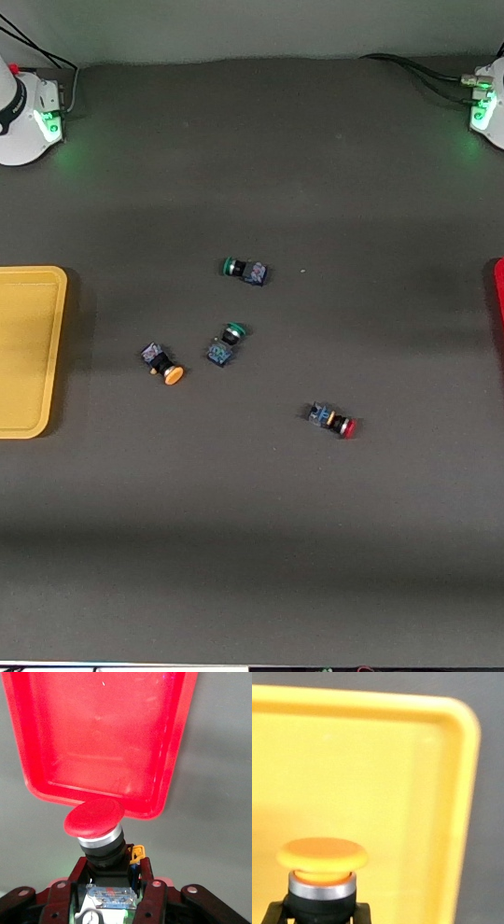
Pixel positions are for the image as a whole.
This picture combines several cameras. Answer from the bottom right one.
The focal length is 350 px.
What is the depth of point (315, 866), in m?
0.14
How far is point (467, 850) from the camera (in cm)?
37.7
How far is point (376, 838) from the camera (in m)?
0.37
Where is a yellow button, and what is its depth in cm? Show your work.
Location: (321, 856)
Edge pixels: (278, 861), (366, 861)
Span in the image = 366 - 278 = 88 px
Actual span ≈ 3.7 cm
Distance from the camera = focal length × actual span / span in the image = 350 × 3.7 / 88 = 14.7 cm
